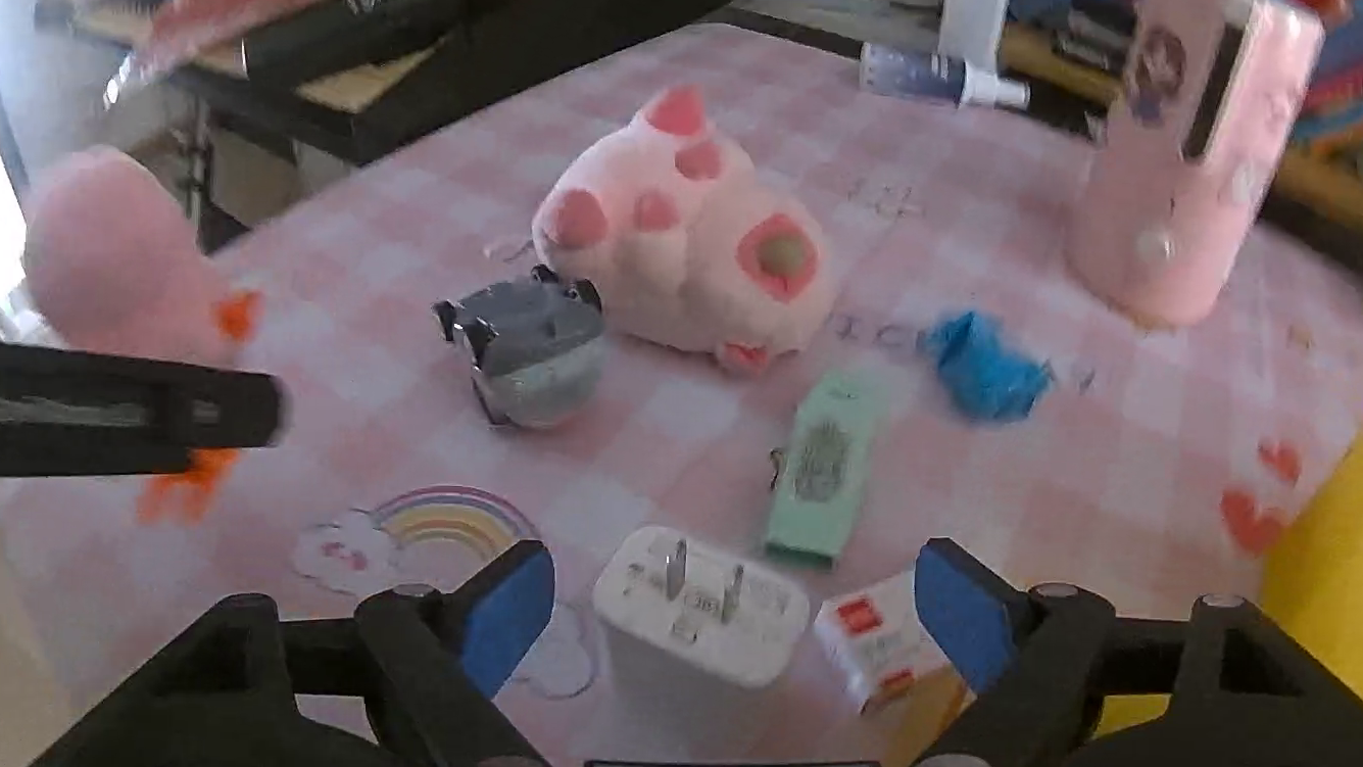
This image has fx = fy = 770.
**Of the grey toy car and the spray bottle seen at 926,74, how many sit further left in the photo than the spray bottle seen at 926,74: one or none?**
one

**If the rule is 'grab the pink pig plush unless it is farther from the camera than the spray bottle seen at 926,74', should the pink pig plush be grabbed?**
yes

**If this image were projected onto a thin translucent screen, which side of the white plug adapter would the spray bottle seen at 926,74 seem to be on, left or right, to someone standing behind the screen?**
left

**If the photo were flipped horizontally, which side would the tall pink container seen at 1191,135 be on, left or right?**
left

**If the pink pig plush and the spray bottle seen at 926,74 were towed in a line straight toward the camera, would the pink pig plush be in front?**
yes

